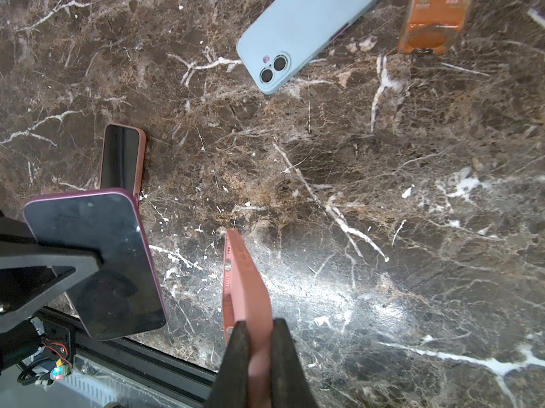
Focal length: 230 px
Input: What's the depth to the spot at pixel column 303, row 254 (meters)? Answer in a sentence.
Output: The spot at pixel column 303, row 254 has a depth from the camera of 0.270m.
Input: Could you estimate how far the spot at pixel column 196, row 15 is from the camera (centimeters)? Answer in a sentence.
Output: In this image, the depth of the spot at pixel column 196, row 15 is roughly 29.0cm.
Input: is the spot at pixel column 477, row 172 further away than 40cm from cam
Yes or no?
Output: no
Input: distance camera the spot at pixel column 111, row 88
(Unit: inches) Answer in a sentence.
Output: The camera is separated from the spot at pixel column 111, row 88 by 13.4in.
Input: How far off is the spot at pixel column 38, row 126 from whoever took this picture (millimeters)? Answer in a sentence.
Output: Along the camera's viewing axis, the spot at pixel column 38, row 126 is 396mm out.
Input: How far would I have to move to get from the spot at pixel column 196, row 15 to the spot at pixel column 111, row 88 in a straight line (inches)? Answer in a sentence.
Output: A string stretched from the spot at pixel column 196, row 15 to the spot at pixel column 111, row 88 would measure 6.7in.
